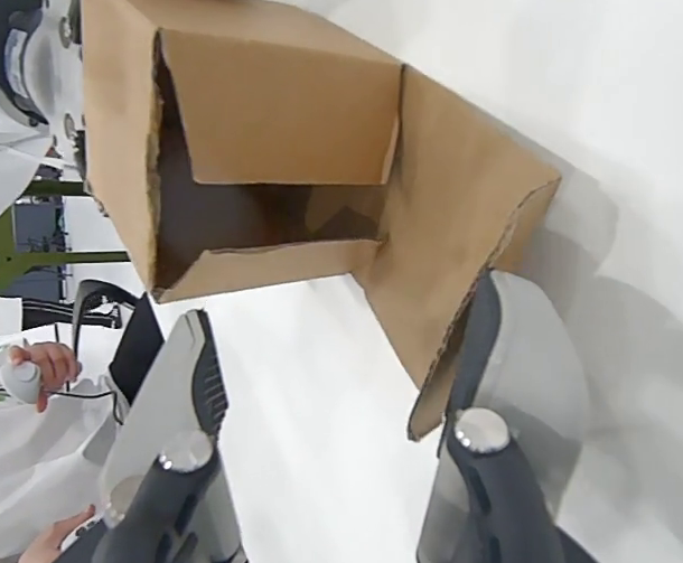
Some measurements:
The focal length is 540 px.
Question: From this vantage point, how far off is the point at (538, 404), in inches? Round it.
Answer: 3 inches.

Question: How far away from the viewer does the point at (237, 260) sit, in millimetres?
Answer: 162 millimetres.

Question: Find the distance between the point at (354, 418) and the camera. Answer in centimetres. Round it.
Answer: 22 centimetres.

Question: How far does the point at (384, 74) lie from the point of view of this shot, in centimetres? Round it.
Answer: 16 centimetres.

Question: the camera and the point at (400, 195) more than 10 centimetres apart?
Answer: Yes.

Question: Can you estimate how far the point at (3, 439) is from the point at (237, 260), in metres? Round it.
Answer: 0.85 metres.

